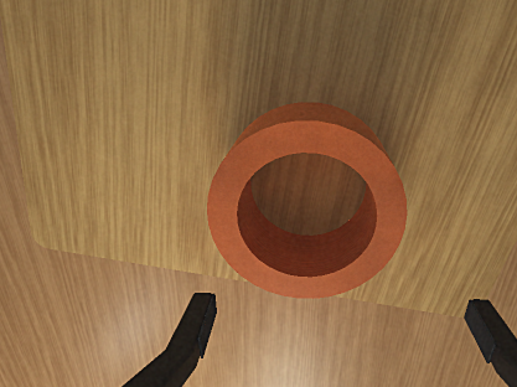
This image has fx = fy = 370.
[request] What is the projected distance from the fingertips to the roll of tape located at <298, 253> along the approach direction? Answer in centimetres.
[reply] ~8.5 cm
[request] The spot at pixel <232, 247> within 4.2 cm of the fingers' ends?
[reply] No
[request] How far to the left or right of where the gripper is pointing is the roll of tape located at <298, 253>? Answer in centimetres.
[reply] Left by 2.0 cm
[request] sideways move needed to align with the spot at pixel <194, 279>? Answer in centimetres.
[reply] Left by 10.0 cm
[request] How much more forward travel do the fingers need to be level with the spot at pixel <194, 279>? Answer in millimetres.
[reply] ~110 mm
